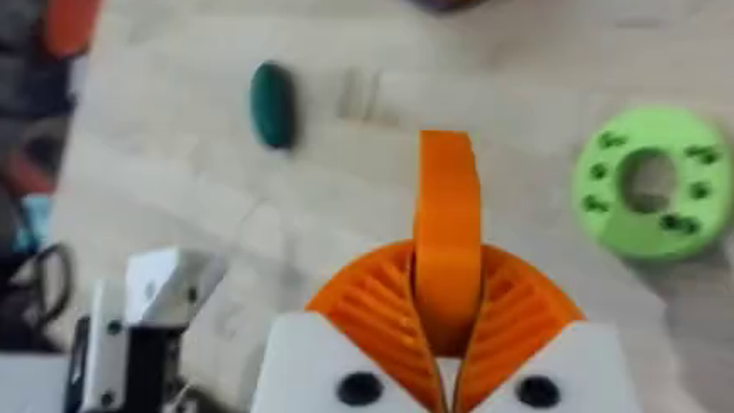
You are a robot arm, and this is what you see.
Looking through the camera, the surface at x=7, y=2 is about 252.4 cm away.
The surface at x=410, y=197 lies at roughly 47.1 cm from the camera.
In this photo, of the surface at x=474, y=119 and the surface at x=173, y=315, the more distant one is the surface at x=474, y=119.
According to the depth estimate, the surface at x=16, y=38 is 252.1 cm from the camera.
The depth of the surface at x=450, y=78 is 46.3 cm.
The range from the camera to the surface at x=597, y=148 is 35.2 cm.
